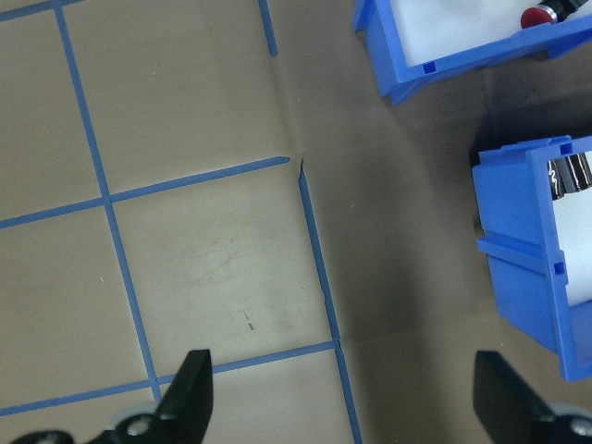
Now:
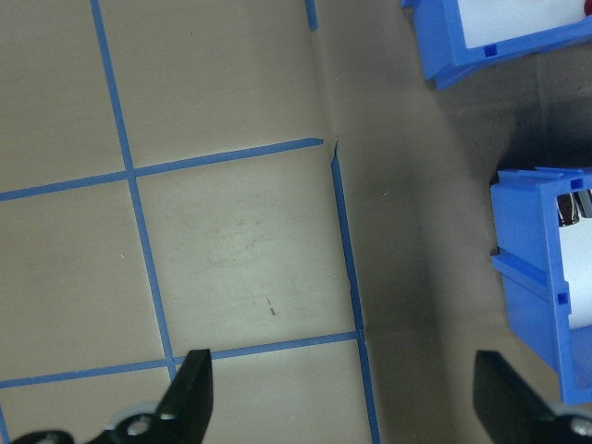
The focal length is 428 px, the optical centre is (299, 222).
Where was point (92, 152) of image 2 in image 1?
[69, 181]
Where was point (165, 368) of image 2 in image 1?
[149, 389]
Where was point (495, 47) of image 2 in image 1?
[433, 64]
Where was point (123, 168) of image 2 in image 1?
[99, 195]
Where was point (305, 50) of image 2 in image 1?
[267, 75]
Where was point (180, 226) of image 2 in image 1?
[157, 247]
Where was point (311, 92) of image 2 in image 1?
[275, 113]
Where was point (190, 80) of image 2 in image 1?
[160, 108]
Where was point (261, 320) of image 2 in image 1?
[240, 335]
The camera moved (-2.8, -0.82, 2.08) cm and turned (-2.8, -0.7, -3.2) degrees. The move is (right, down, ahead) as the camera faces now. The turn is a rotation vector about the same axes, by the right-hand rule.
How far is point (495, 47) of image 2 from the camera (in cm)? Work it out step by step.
Same point in image 1: (433, 64)
Lens distortion: small
With the camera's turn undone = (433, 64) rotated by (2.8, 0.7, 3.2) degrees = (451, 47)
Disparity in x = 451 - 495 = -44 px
Pixels from centre = 451 - 299 = 152 px
Depth = (focal length * move right - pixels from centre * move ahead) / disparity = (428 * (-2.8) - 152 * 2.08) / (-44) = (-1198.4 - 316.16) / (-44) = -1514.56 / (-44) = 34.4 cm
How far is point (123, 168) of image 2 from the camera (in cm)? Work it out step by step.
Same point in image 1: (99, 195)
Lens distortion: small
With the camera's turn undone = (99, 195) rotated by (2.8, 0.7, 3.2) degrees = (107, 163)
Disparity in x = 107 - 123 = -16 px
Pixels from centre = 107 - 299 = -192 px
Depth = (focal length * move right - pixels from centre * move ahead) / disparity = (428 * (-2.8) - (-192) * 2.08) / (-16) = (-1198.4 - (-399.36)) / (-16) = -799.04 / (-16) = 49.9 cm
